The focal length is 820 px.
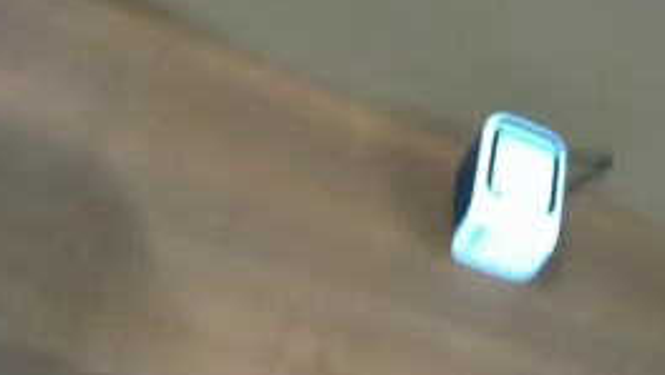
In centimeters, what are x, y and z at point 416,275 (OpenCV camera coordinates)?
(7.4, 7.6, 70.4)

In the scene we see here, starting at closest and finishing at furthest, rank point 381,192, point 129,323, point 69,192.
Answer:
point 129,323, point 69,192, point 381,192

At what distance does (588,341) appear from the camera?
729 millimetres

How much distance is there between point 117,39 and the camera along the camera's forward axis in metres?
0.76

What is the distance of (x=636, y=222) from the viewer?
2.861 feet

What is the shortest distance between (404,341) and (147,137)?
0.894 feet

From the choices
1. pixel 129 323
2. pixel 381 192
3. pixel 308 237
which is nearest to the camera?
pixel 129 323

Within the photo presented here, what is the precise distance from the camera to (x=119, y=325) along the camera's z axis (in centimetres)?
57.4

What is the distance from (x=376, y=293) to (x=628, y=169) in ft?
1.13

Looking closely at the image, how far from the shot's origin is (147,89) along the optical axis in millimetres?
736

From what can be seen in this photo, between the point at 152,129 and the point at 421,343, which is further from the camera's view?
the point at 152,129

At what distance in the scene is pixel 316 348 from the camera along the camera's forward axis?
2.030 ft

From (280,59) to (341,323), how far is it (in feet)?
1.00

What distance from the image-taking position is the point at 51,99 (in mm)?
689

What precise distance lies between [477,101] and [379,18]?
13.4 centimetres

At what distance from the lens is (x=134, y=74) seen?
0.74 metres

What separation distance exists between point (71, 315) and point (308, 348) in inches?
6.65

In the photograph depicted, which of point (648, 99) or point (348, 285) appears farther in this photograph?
point (648, 99)

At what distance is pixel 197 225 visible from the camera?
65.5 cm

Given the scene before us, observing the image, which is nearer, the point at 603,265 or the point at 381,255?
the point at 381,255

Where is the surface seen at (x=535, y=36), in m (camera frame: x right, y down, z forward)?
(0.192, -0.142, 0.760)

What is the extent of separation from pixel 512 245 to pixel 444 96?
0.18 meters

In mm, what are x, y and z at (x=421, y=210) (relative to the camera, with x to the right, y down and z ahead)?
(85, 21, 763)
